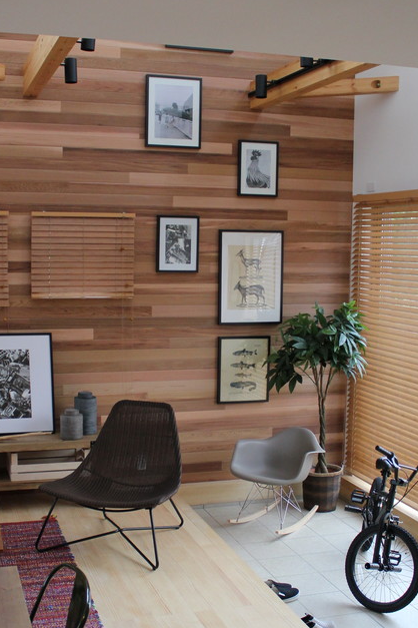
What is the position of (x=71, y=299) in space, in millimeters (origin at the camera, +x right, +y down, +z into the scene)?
(-996, -100, 5892)

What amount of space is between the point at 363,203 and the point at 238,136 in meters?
1.10

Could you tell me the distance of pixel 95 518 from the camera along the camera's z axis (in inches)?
220

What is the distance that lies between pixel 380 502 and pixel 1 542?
2215mm

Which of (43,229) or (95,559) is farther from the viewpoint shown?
(43,229)

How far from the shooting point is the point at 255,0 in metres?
2.75

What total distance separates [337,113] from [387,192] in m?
0.88

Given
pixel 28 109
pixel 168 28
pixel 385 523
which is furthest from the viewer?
pixel 28 109

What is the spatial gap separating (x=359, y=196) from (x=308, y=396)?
5.29ft

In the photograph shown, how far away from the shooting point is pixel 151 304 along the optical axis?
20.1 ft

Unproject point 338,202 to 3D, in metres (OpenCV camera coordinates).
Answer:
(1.02, -0.88, 6.55)

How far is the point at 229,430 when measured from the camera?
638 cm

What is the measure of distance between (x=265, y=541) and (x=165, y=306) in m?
1.86

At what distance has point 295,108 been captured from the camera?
21.0ft

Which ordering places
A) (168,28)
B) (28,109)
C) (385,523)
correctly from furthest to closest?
(28,109), (385,523), (168,28)

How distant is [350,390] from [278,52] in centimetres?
370

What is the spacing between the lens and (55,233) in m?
5.81

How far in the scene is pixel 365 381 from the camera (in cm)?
641

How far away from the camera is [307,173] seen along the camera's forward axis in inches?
254

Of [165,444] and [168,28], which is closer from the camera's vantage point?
[168,28]

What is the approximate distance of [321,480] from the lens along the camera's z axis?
20.2 ft

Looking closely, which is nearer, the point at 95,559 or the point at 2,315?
the point at 95,559

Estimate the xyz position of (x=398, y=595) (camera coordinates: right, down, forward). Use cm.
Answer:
(108, 161, 465)
